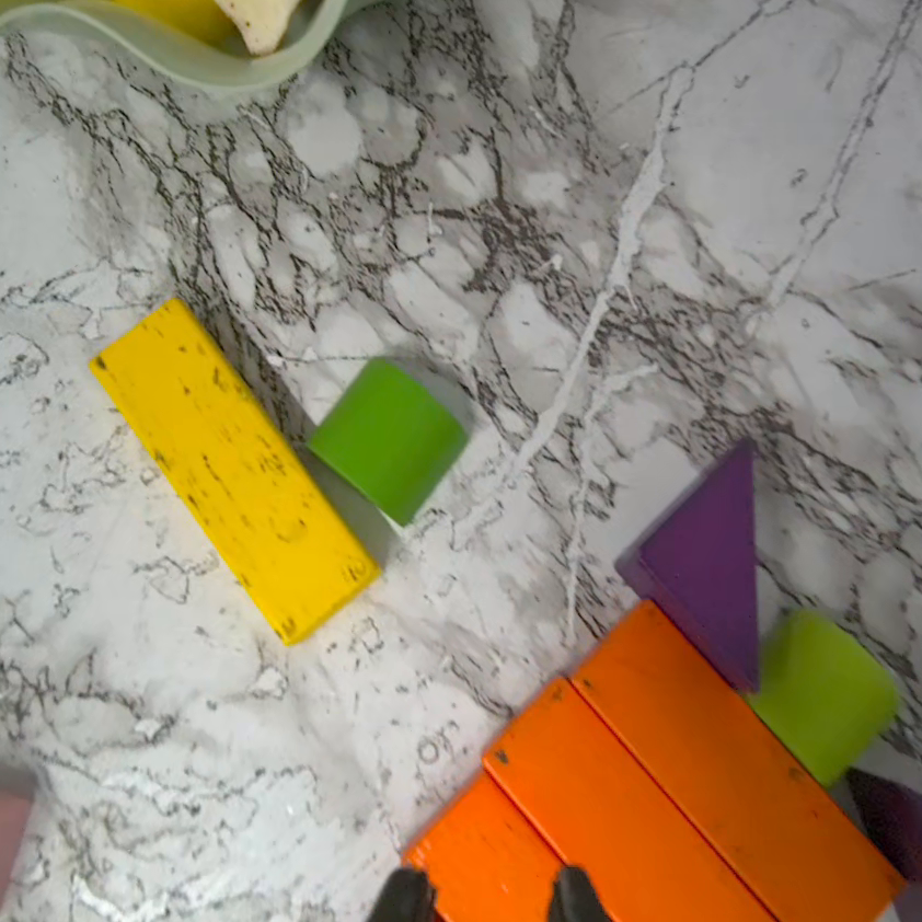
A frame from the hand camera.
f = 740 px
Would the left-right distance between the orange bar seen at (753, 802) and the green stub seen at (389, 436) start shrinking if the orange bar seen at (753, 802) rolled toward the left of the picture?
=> yes
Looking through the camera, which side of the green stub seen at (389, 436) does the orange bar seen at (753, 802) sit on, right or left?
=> right
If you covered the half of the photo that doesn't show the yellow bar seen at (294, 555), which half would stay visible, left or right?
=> left
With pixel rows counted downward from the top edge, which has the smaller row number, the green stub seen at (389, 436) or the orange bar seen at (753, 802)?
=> the green stub
